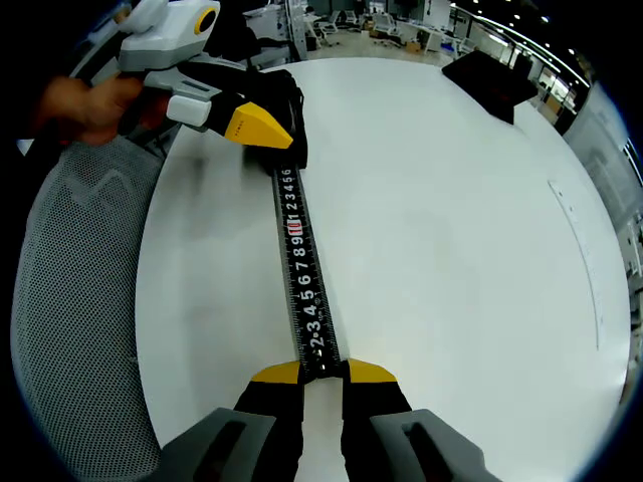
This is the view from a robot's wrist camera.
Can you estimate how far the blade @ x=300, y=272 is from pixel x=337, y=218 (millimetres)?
60 mm.

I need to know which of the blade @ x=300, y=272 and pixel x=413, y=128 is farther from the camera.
Pixel x=413, y=128.

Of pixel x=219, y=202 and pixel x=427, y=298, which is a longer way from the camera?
Pixel x=219, y=202.

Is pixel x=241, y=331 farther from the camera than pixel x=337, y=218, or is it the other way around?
Pixel x=337, y=218.

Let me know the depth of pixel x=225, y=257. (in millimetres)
159 mm.

